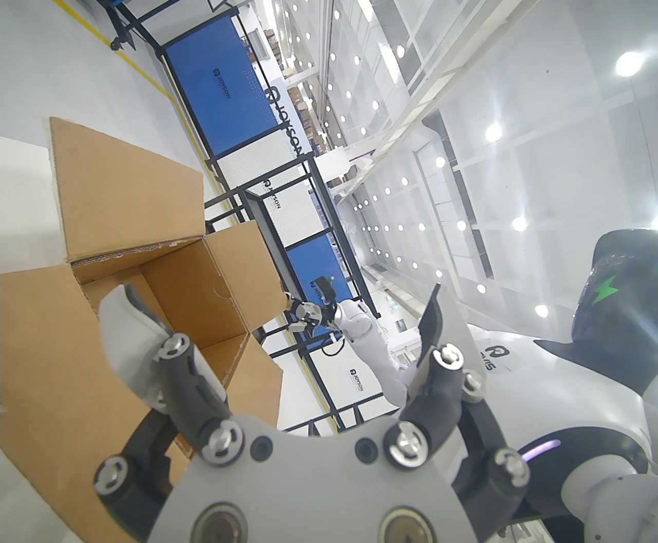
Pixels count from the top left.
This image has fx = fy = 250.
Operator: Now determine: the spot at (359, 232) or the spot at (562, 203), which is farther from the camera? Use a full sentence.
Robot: Of the spot at (359, 232) and the spot at (562, 203), the more distant from the viewpoint is the spot at (359, 232).
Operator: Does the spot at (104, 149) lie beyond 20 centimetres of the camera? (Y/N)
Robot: Y.
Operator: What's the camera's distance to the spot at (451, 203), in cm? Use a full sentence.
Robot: The camera sees the spot at (451, 203) at a depth of 507 centimetres.
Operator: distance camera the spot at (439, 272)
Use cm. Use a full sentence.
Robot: From the lens, the spot at (439, 272) is about 595 centimetres away.
